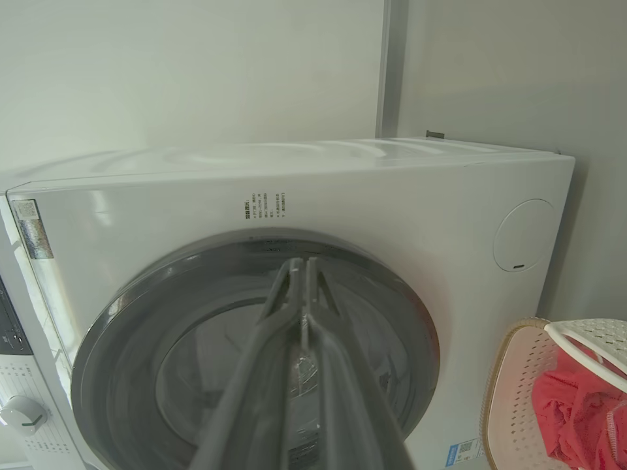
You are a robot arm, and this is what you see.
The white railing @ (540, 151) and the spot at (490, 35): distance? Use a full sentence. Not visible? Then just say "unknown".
unknown
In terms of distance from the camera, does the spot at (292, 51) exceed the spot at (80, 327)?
yes
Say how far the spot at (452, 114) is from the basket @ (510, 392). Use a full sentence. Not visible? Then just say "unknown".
Taking depth into account, the spot at (452, 114) and the basket @ (510, 392) are 58cm apart.
